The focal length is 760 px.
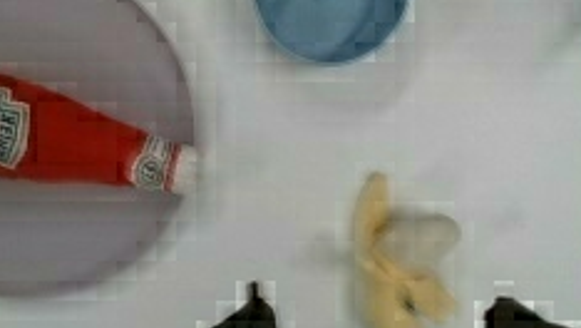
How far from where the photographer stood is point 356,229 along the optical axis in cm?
56.1

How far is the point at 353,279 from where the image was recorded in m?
0.559

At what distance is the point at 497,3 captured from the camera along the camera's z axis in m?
0.579

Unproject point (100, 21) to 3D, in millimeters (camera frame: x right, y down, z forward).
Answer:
(-135, -101, 539)

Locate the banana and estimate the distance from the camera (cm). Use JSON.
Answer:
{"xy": [398, 269], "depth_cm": 55.8}

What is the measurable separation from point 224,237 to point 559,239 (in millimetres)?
245

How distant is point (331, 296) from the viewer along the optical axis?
55.7 centimetres

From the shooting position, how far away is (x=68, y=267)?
53.6 cm

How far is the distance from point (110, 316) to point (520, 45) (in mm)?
358

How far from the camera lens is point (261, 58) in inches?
22.10

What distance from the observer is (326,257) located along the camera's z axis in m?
0.558

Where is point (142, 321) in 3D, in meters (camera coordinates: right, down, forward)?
(-0.107, 0.114, 0.544)

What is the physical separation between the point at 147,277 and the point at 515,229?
270 millimetres

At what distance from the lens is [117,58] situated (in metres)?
0.539

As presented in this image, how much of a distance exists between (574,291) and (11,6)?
454 mm
